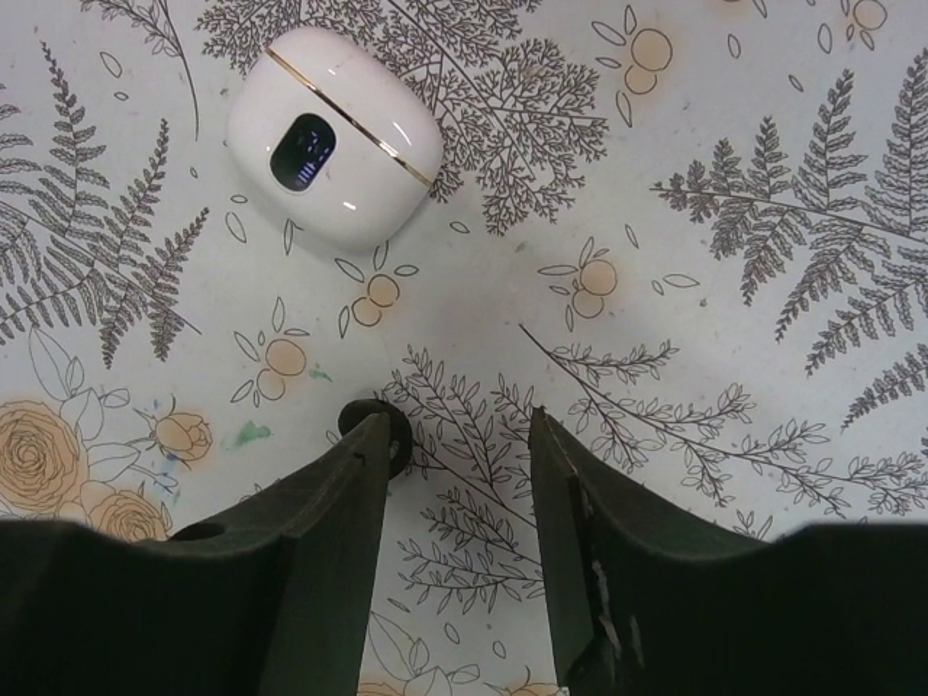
gripper tip distance to the charging case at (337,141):
7.7 cm
